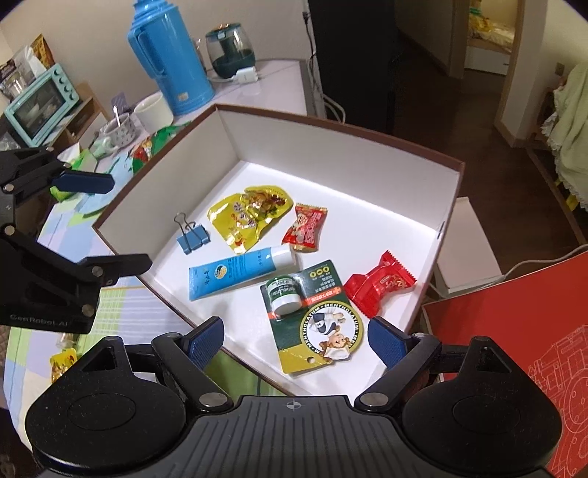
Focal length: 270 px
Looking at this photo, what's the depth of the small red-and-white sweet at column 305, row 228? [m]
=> 0.333 metres
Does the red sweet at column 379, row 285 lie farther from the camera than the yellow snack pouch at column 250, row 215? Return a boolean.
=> false
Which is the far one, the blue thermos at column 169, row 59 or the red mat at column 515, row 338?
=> the blue thermos
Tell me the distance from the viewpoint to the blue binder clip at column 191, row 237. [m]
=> 0.363 metres
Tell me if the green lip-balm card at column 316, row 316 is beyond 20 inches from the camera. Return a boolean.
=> false
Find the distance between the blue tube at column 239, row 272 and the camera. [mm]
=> 315 millimetres
